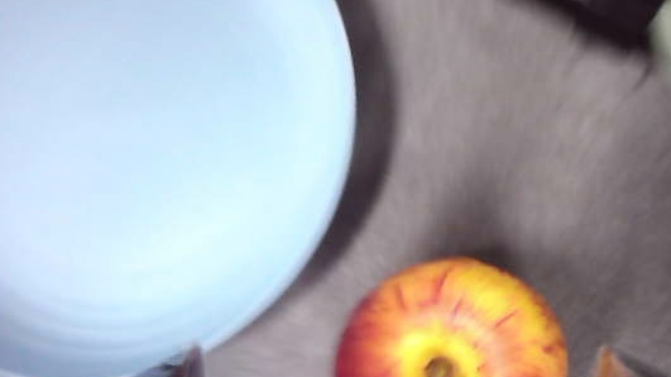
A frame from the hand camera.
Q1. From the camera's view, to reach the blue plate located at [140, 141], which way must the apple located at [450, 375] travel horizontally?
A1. left

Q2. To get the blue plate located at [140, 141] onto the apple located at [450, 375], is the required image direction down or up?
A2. down

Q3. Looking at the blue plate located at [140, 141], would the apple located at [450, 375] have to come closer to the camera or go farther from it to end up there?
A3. farther

